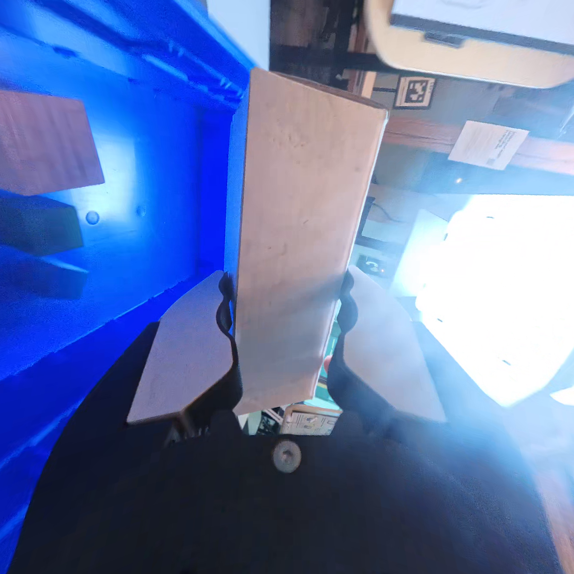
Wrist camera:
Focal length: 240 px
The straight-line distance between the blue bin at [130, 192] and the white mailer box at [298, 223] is 17.7 cm.
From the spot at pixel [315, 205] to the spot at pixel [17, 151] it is 12.7 cm.
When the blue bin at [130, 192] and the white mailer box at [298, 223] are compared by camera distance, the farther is the blue bin.
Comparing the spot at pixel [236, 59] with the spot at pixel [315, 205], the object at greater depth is the spot at pixel [236, 59].
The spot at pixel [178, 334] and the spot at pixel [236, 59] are 14.2 cm apart.
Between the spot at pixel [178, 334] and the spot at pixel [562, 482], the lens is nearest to the spot at pixel [178, 334].
